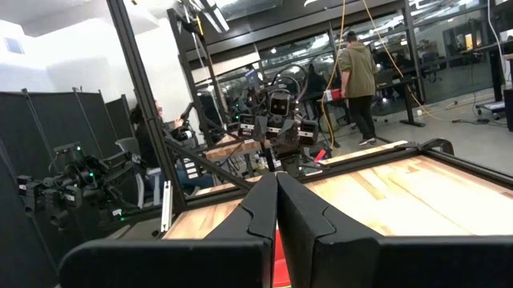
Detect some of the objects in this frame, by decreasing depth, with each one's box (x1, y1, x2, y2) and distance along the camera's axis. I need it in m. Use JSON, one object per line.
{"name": "black desk", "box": [324, 76, 426, 127], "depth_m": 3.610}
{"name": "gray office chair", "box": [422, 52, 442, 83], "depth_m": 3.580}
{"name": "red plastic object", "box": [331, 89, 341, 101], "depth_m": 3.567}
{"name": "black partition screen", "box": [106, 97, 134, 139], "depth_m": 3.433}
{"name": "black desk", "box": [465, 40, 513, 102], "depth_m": 3.180}
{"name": "black partition screen", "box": [78, 93, 121, 158], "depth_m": 3.055}
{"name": "black partition screen", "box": [30, 92, 101, 158], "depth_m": 2.580}
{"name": "black partition screen", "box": [0, 93, 51, 178], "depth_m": 2.192}

